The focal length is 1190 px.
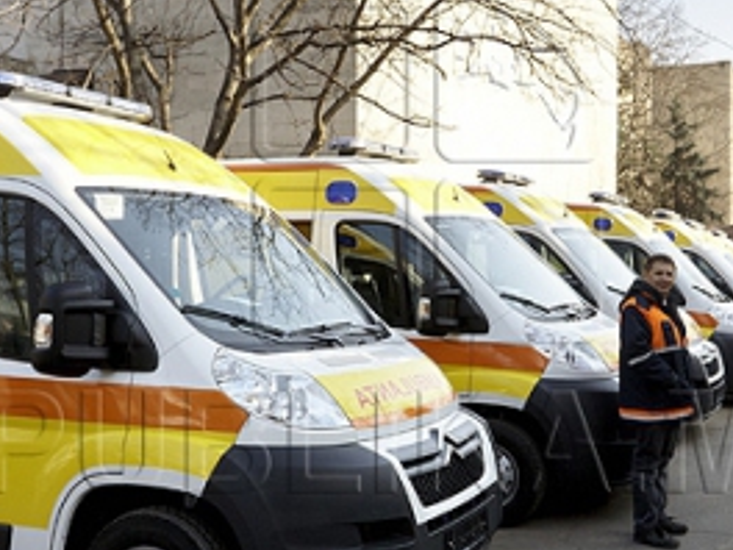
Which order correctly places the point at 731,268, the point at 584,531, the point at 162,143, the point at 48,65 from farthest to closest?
the point at 48,65 > the point at 731,268 > the point at 584,531 > the point at 162,143

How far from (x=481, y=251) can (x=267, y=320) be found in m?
3.15

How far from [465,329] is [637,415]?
1261 millimetres

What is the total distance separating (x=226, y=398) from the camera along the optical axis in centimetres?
491

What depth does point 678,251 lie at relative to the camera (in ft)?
47.1

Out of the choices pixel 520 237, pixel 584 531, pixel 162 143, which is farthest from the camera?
pixel 520 237

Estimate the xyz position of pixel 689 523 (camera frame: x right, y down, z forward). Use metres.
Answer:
(2.18, 1.67, 7.98)

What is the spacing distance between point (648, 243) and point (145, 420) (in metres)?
9.64

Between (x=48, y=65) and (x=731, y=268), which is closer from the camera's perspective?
(x=731, y=268)

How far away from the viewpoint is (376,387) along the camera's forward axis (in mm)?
5291

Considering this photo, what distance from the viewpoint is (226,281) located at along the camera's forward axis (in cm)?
559

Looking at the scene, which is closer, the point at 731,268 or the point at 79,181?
the point at 79,181

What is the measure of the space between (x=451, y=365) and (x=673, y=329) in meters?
1.49

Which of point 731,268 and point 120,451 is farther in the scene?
point 731,268

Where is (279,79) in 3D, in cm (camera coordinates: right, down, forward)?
(-132, -298, 1801)

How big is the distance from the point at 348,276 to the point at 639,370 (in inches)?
85.3

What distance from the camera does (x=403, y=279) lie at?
8.12 metres

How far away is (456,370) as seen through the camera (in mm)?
7863

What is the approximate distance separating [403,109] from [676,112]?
115 ft

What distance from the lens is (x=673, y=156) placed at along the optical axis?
169 ft

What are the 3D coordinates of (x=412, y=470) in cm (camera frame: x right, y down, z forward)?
(20, 84, 517)

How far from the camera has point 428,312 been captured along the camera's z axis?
297 inches

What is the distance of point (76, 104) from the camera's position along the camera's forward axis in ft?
20.6
